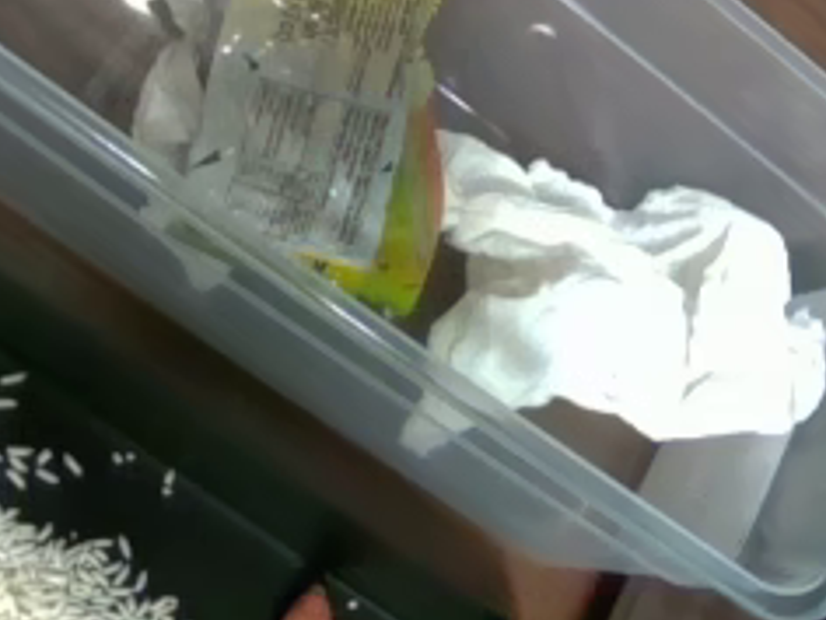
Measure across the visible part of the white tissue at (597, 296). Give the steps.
Physical size: about 9.8 cm
Edge pixels: (469, 266), (823, 350)
Size in pixels = sqrt((823 - 469)^2 + (350 - 266)^2) = 364 px
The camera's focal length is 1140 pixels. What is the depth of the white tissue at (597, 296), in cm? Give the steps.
Depth = focal length * physical size / size in pixels = 1140 * 9.8 / 364 = 30.7 cm
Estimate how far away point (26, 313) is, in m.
0.30
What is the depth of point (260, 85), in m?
0.27
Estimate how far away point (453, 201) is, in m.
0.32
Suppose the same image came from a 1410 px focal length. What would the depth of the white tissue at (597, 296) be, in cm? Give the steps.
Depth = focal length * physical size / size in pixels = 1410 * 9.8 / 364 = 38.0 cm
